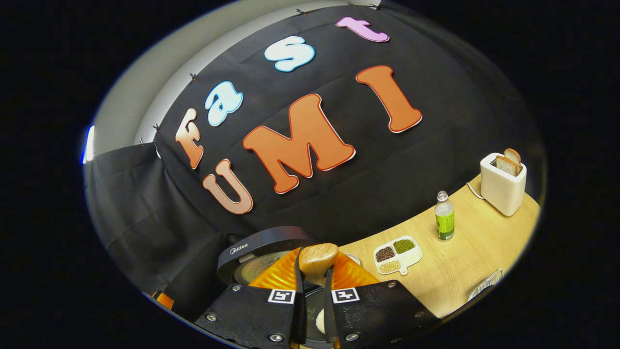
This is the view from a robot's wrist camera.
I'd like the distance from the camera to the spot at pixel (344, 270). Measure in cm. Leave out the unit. 9.5
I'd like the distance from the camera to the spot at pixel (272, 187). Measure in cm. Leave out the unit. 67.2
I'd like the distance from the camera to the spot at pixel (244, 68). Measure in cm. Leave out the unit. 49.3
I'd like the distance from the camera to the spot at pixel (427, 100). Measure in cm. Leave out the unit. 41.4
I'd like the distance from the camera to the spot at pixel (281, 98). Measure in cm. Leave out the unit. 52.7
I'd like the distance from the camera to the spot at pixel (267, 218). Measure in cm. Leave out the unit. 74.7
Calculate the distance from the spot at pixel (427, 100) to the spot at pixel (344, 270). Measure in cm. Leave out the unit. 70.5
